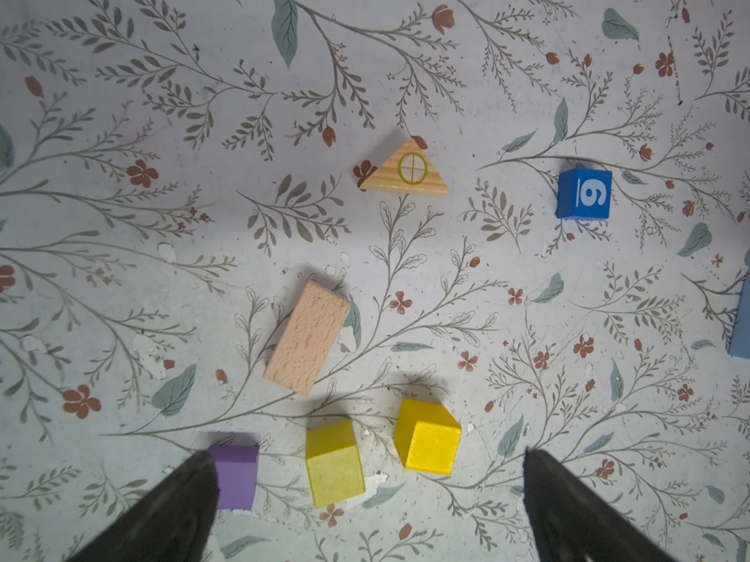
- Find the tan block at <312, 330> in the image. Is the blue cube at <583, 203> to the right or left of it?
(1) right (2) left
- 1
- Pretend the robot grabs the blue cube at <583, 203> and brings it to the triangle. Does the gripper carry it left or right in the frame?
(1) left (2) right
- 1
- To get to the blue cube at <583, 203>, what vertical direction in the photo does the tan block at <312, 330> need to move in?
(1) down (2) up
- 2
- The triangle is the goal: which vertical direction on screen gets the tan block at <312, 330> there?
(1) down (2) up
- 2
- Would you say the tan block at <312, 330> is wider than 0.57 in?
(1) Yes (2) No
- 1
